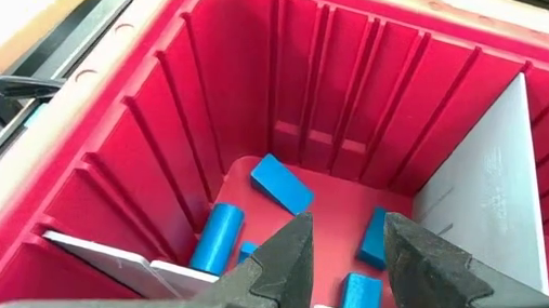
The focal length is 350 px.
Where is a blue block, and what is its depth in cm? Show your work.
Pixel: (274, 179)
Edge pixels: (271, 198), (292, 175)
Apparent span = √((292 − 271)² + (198 − 175)²) = 31 px
True span ≈ 3.2 cm
Distance = focal length × true span / apparent span = 350 × 3.2 / 31 = 36.1 cm
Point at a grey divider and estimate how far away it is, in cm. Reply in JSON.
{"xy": [476, 202], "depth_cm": 23.0}
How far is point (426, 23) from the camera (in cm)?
21.3
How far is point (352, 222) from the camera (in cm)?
35.6
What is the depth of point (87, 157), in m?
0.150
